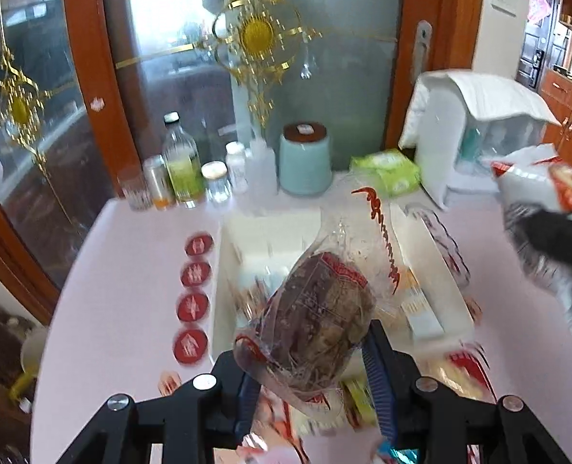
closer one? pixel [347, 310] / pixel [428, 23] pixel [347, 310]
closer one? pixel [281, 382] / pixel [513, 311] pixel [281, 382]
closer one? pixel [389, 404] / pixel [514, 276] pixel [389, 404]
